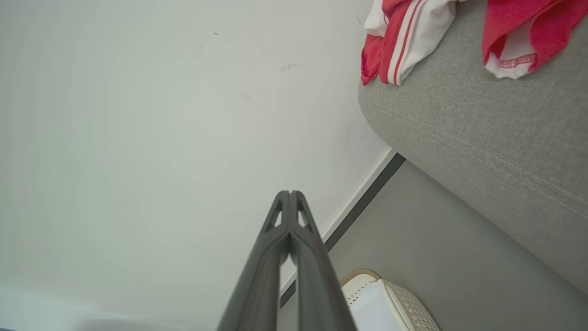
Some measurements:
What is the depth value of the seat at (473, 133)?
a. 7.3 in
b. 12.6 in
a.
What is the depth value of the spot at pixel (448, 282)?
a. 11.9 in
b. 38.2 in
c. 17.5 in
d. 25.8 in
c.
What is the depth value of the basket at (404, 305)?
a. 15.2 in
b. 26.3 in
a.
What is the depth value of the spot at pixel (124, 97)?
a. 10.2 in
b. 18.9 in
b.
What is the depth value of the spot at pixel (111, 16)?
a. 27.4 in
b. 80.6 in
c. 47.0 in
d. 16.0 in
d.
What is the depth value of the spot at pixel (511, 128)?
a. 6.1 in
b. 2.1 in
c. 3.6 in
a.
